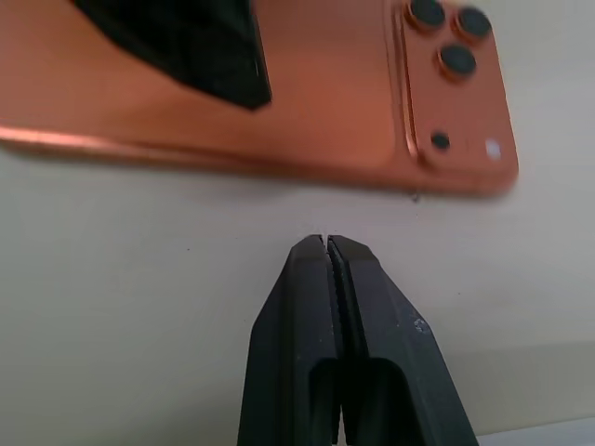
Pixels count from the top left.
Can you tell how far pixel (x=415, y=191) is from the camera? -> 4.7 inches
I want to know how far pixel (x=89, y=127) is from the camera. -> 3.8 inches
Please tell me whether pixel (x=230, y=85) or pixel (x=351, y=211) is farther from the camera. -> pixel (x=351, y=211)
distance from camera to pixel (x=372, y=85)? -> 5.0 inches
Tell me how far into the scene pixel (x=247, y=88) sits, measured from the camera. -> 3.7 inches
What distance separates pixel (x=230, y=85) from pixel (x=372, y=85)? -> 2.3 inches
